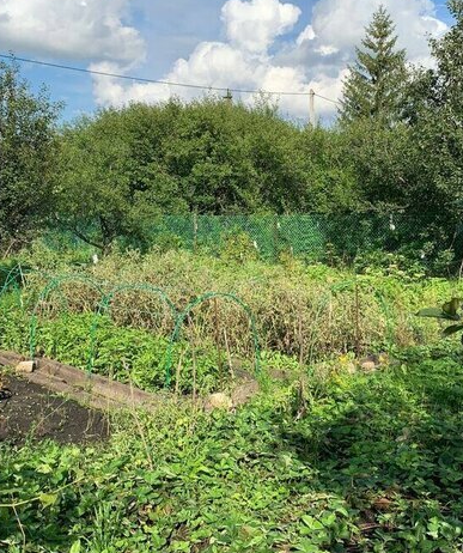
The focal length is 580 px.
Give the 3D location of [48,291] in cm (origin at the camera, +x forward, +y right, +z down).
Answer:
(734, -226, 19)

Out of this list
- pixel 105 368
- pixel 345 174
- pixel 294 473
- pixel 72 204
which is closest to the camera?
pixel 294 473

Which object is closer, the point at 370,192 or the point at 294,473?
the point at 294,473

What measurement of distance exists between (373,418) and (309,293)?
103 inches

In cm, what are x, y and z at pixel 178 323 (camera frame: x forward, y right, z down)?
(511, -46, 41)

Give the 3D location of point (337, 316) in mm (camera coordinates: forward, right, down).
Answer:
(6298, 1160, 436)

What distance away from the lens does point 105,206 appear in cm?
1160

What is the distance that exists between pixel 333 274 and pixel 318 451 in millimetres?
6671

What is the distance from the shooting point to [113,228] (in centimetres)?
1221

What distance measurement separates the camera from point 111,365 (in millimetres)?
5719

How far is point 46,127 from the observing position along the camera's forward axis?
9.34 m

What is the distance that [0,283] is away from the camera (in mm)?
9534

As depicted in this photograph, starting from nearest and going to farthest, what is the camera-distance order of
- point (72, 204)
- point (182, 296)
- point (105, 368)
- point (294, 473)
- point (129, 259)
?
point (294, 473)
point (105, 368)
point (182, 296)
point (129, 259)
point (72, 204)

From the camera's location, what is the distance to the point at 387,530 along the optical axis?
2741 mm

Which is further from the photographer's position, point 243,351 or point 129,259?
point 129,259

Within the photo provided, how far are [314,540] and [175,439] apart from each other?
151 centimetres

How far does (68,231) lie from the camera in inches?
500

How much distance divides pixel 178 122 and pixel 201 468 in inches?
576

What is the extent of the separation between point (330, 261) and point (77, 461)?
9.98 meters

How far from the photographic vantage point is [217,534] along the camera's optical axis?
106 inches

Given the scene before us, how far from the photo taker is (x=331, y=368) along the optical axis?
521 centimetres

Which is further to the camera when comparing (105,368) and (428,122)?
(428,122)

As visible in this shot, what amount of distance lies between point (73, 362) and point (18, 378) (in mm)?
565
